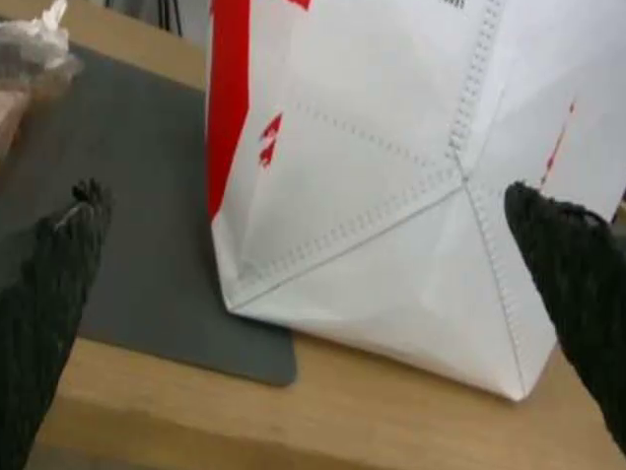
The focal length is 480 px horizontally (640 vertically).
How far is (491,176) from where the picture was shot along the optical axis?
26.8 cm

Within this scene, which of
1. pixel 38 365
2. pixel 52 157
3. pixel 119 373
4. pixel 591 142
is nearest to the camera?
pixel 38 365

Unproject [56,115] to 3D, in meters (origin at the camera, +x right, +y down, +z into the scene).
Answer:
(-0.209, -0.073, 0.369)

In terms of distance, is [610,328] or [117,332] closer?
[610,328]

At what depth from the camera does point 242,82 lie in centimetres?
26.1

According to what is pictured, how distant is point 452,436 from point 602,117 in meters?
0.160

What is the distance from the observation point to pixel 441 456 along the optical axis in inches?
11.38

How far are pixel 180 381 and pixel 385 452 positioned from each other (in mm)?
117

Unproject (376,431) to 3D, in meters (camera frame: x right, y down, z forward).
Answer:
(0.035, 0.084, 0.282)

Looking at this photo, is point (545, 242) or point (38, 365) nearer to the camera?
point (38, 365)

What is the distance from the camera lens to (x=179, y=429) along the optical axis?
0.232 m

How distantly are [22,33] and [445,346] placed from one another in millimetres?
402

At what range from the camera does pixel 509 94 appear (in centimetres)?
25.5

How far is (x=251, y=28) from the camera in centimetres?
25.4

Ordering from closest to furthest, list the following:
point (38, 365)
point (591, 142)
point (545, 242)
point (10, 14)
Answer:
point (38, 365) → point (545, 242) → point (591, 142) → point (10, 14)

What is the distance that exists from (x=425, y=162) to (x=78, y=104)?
1.008ft

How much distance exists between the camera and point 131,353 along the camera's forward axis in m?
0.237

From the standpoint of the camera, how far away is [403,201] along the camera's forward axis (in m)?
0.268

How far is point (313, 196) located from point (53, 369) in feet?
0.595

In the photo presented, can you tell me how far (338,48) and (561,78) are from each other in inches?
4.61

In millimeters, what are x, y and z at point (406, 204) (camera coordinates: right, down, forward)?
(50, -13, 269)

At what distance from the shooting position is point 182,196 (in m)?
0.360

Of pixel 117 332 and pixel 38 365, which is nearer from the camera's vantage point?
pixel 38 365
